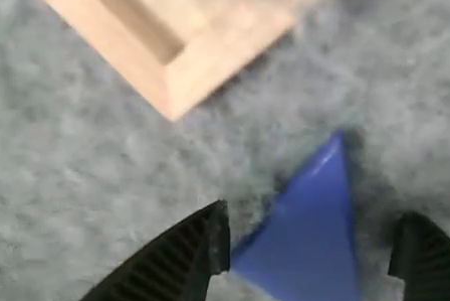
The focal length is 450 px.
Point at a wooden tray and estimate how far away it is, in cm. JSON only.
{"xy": [175, 54], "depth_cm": 9.6}
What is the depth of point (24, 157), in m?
0.121
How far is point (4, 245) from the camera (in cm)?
14.0
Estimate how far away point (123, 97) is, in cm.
10.7
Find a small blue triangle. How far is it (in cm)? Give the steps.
Pixel: (320, 256)
Edge pixels: (231, 254), (353, 242)
Span in the image = sqrt((353 - 231)^2 + (254 - 242)^2) = 123 px
True span ≈ 3.5 cm
Depth = focal length * true span / span in the image = 450 * 3.5 / 123 = 12.8 cm
